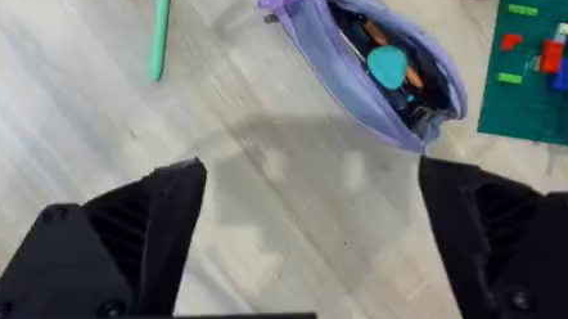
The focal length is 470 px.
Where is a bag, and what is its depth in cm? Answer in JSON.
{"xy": [324, 7], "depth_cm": 37.0}
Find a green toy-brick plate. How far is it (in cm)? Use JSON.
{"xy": [532, 112], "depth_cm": 50.2}
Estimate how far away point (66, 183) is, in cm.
45.0
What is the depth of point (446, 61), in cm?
36.6
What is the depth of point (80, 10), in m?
0.44
